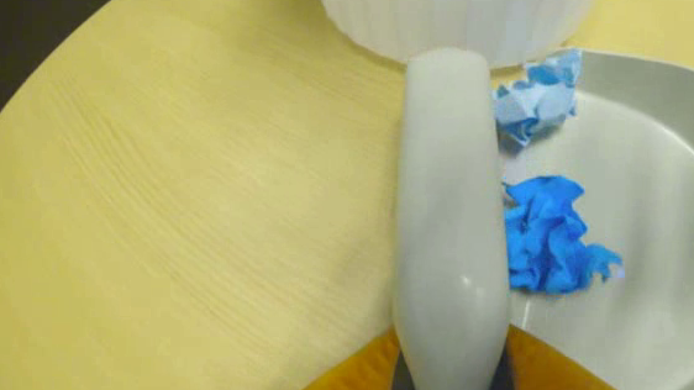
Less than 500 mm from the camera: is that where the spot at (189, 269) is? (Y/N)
Y
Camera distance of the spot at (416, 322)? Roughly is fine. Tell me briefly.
The camera is 113 mm from the spot at (416, 322).
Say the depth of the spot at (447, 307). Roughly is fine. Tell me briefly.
Roughly 109 mm from the viewpoint.
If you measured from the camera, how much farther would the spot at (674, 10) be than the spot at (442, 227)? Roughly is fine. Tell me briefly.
By about 101 mm.
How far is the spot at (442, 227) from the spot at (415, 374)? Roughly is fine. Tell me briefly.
Straight line: 55 mm.
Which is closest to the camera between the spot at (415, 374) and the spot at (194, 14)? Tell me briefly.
The spot at (415, 374), by the look of it.
